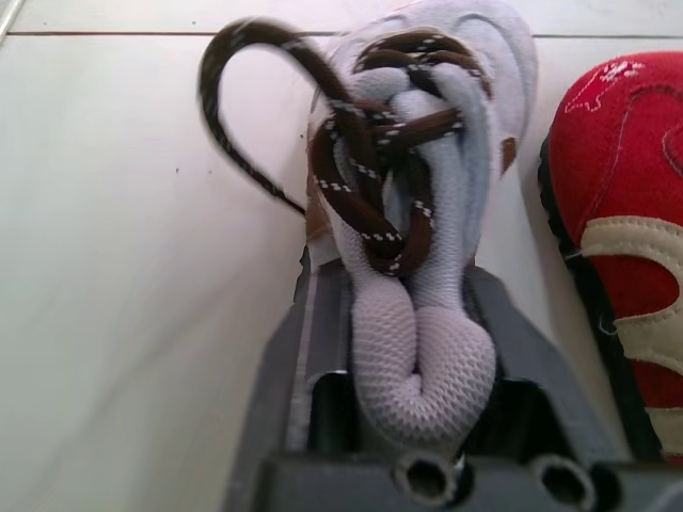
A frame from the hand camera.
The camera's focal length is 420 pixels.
Estimate depth: the red shoe at (624, 181). Use inches.
=> Around 4 in.
Quick one: the small white shoe at (427, 321) or the pale tabletop at (129, 268), which is farther out from the camera?
=> The pale tabletop.
When you look at this photo, can you tell me which of the two, the spot at (213, 254) or the spot at (120, 418), is positioned farther away from the camera that took it?
=> The spot at (213, 254).
which one closer to camera, the spot at (267, 404) or the spot at (53, 97)?
=> The spot at (267, 404).
